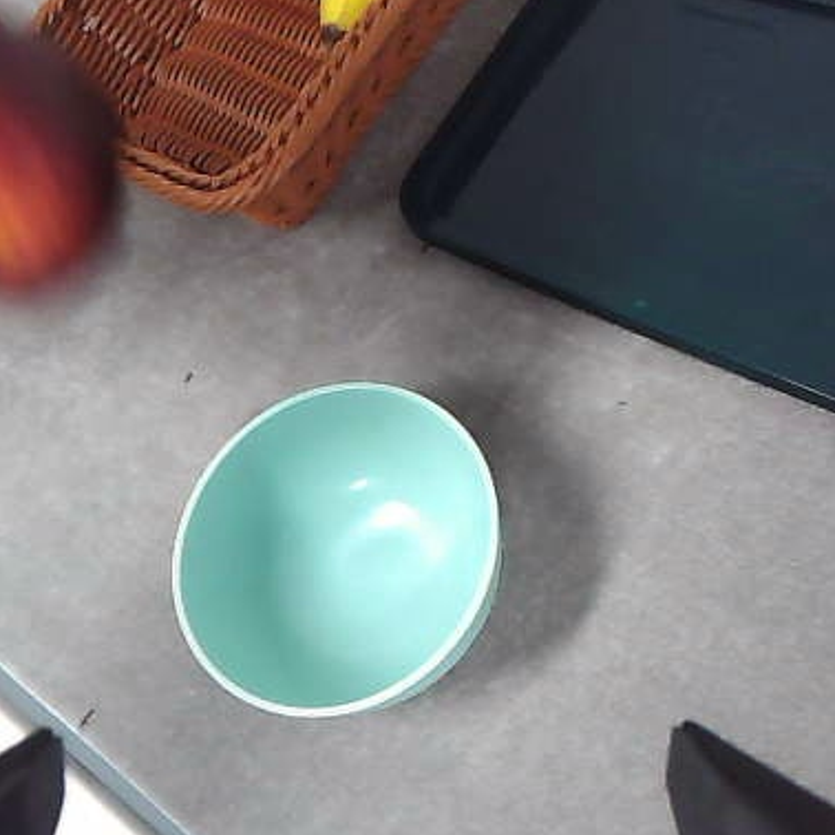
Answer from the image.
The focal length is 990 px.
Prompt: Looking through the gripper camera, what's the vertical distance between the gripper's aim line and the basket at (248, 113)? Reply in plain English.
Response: Moving 80 millimeters up aligns it.

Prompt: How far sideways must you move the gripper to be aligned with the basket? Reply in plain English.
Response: Roughly 58 millimeters to the left.

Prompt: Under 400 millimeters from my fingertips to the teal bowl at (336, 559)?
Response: yes

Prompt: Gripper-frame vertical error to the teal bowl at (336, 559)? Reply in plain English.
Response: It's 85 millimeters down in the gripper's frame.

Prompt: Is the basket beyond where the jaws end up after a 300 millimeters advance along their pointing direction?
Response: yes

